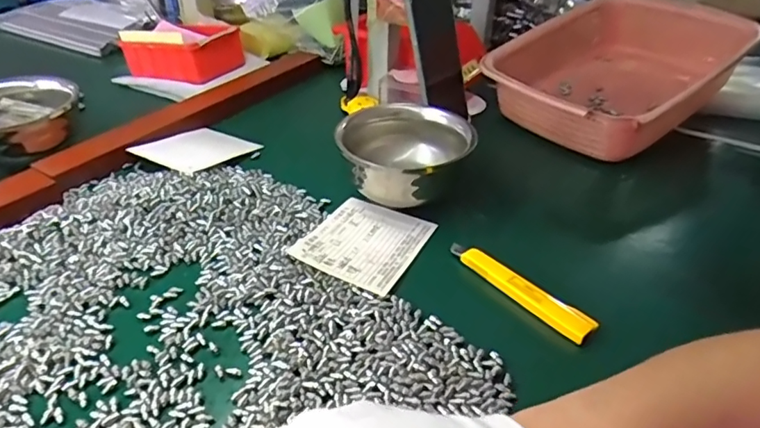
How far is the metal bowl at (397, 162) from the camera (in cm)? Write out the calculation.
Edges: (334, 138), (478, 138)
True size ≈ 13.6 cm
Apparent size = 478 − 334 = 144 px
Focal length ≈ 530 px
Distance from the camera = focal length × true size / apparent size = 530 × 13.6 / 144 = 50.1 cm
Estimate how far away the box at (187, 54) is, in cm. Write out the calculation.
Edges: (125, 60), (243, 51)
True size ≈ 16.1 cm
Apparent size = √((243 − 125)² + (60 − 51)²) = 118 px
Distance from the camera = focal length × true size / apparent size = 530 × 16.1 / 118 = 72.3 cm
